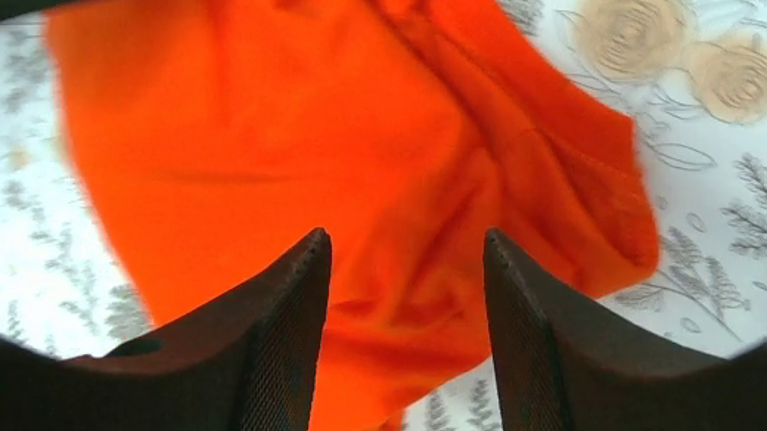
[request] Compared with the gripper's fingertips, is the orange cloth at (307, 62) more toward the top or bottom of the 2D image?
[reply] top
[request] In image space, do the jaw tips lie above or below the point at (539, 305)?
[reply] above
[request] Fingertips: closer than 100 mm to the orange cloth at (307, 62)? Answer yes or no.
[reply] yes
